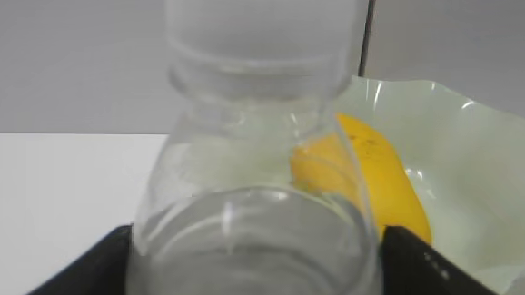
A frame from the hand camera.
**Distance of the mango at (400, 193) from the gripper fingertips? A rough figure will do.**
Something like 13 centimetres.

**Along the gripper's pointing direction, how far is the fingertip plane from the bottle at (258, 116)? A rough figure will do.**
Around 23 centimetres to go.

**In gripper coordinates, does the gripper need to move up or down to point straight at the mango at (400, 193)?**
Go down.

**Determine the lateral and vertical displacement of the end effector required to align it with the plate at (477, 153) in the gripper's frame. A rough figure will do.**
Shift 14 centimetres right and 4 centimetres down.

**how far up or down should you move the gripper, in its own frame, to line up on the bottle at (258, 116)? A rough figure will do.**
It's 3 centimetres down.

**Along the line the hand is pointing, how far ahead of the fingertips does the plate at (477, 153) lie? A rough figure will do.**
Estimated 17 centimetres.

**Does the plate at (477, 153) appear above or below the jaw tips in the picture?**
In the picture, the plate at (477, 153) is above the jaw tips.

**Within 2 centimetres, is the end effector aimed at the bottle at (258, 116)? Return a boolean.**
false

